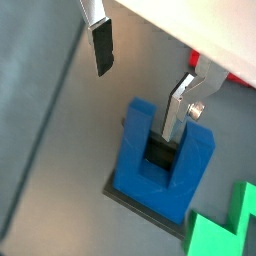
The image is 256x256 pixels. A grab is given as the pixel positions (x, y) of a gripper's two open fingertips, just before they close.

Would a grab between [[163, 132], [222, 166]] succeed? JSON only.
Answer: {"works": true}

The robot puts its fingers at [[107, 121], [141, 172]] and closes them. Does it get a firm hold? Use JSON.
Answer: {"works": false, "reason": "slips"}

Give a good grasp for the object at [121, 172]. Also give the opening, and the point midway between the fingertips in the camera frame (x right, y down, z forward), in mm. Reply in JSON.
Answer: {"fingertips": [[160, 153], [219, 166]], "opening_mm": 70, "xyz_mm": [78, 29, 191]}

